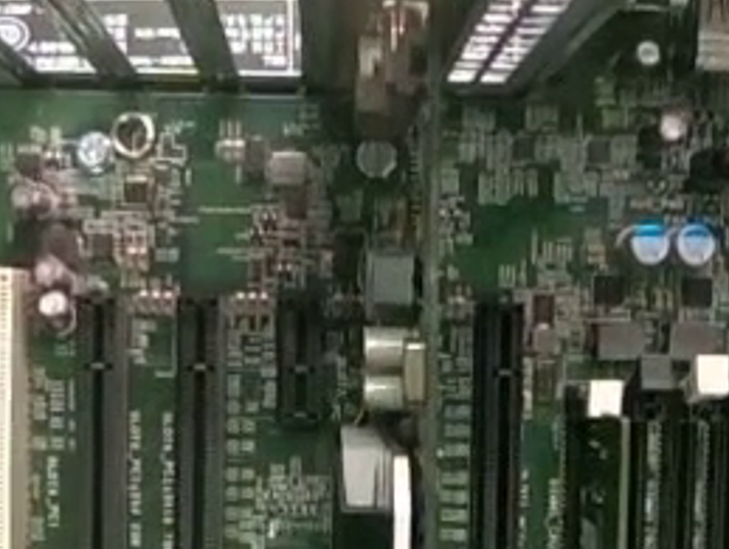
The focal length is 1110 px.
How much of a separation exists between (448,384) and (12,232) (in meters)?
0.096

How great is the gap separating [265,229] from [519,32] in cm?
7.3

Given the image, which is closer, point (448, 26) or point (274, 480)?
point (448, 26)

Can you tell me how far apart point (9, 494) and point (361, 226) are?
90 millimetres

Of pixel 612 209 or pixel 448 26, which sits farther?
pixel 612 209

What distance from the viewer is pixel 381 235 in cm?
23.3

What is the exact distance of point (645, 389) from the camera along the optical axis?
21.6 cm

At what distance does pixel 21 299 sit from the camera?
0.726ft

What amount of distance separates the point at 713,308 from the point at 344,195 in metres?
0.081

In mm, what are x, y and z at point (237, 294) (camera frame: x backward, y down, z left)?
(-231, 4, 26)

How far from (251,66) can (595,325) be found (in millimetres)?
88

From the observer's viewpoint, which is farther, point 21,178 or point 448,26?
point 21,178

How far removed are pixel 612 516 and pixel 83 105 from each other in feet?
0.459

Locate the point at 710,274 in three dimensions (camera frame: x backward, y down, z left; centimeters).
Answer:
(-23.5, 0.0, -7.3)

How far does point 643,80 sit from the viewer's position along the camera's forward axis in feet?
0.772

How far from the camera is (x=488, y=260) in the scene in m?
0.234

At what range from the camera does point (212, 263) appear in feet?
0.759

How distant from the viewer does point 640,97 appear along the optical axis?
236 mm

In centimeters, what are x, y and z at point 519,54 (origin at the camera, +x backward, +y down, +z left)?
(-19.9, -3.9, -2.7)

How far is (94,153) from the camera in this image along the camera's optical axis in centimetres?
23.1

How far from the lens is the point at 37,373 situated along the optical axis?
8.91 inches
